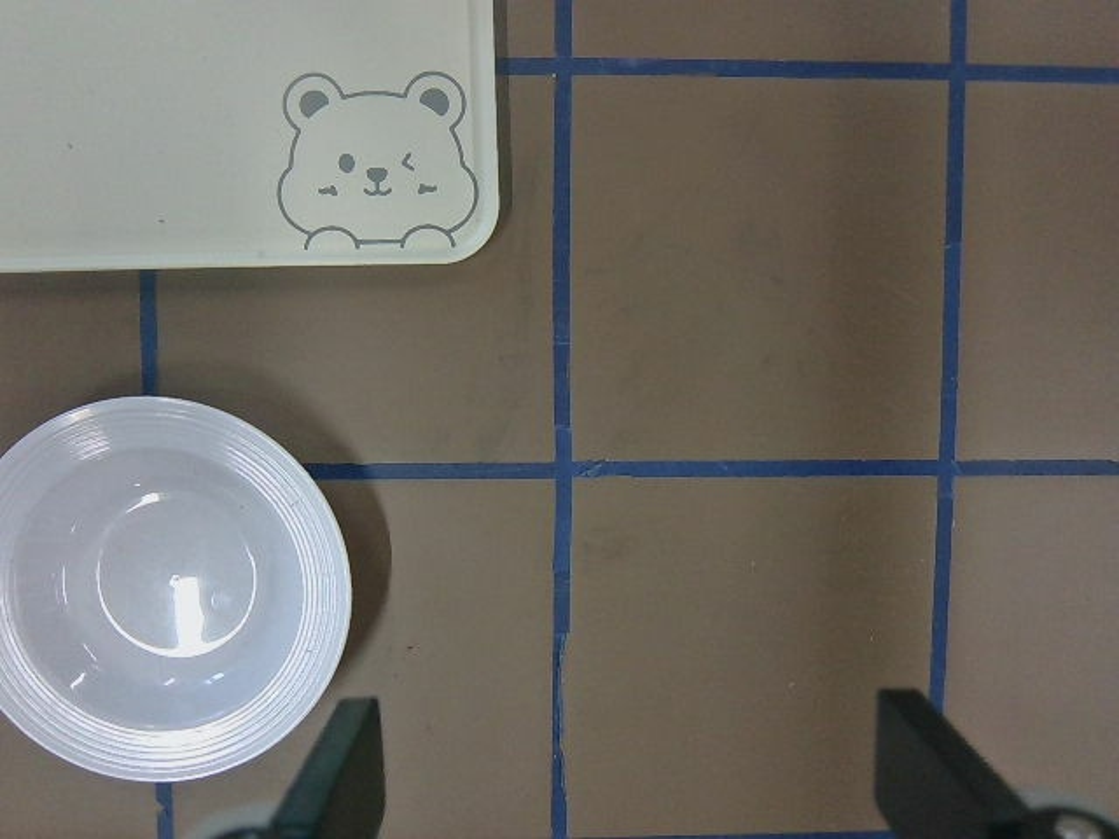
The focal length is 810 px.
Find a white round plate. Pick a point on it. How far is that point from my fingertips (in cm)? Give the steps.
Where the fingertips would meet: pixel (622, 712), depth: about 16.0 cm
White round plate: pixel (177, 568), depth: about 48.5 cm
Forward = object depth - fingertip depth = 48.5 - 16.0 = 32.5 cm
Right of the fingertips: about -24.2 cm
Down from the fingertips: about 3.2 cm
Distance = sqrt(forward^2 + right^2 + down^2) = sqrt(32.5^2 + (-24.2)^2 + 3.2^2) = 40.6 cm
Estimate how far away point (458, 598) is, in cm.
50.1
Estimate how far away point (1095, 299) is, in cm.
50.2
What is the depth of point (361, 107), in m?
0.47
